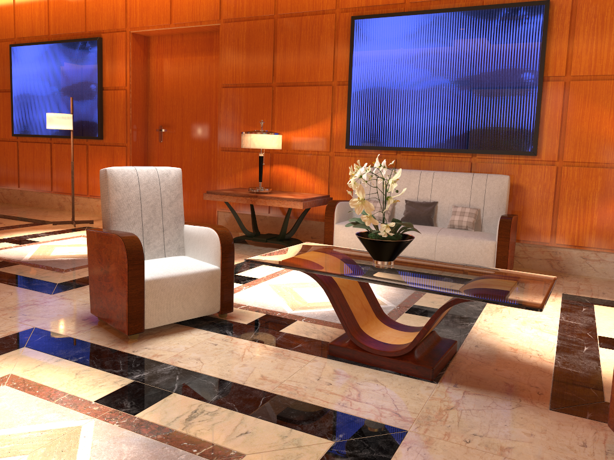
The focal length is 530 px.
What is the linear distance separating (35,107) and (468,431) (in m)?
8.25

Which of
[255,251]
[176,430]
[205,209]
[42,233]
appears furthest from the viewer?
[205,209]

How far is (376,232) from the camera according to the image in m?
3.02

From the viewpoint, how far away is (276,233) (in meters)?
6.65

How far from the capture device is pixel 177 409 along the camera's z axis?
2263 mm

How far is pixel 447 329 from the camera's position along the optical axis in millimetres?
3426

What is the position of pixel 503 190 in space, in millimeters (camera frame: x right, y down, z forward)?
(1882, -178, 5077)

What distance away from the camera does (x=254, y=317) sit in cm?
351

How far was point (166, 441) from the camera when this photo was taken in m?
2.02

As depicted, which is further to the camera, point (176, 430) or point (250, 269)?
point (250, 269)

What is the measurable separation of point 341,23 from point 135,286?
4.14 metres

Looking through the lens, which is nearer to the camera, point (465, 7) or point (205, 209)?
point (465, 7)

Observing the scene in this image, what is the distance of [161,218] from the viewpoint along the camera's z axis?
11.5 feet

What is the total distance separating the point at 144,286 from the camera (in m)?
3.03

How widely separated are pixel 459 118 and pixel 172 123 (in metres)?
4.15

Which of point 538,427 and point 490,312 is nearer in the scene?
point 538,427

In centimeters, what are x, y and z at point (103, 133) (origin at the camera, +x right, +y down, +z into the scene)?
(-298, -111, 777)

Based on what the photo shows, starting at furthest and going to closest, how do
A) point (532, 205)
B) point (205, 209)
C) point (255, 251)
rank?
point (205, 209) → point (255, 251) → point (532, 205)

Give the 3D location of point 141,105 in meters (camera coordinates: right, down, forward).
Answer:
(-2.40, -1.50, 7.71)

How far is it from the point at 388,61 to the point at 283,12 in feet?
4.85

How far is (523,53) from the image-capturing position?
16.7 ft

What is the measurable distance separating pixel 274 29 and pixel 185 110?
6.29ft

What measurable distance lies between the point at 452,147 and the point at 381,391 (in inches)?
139
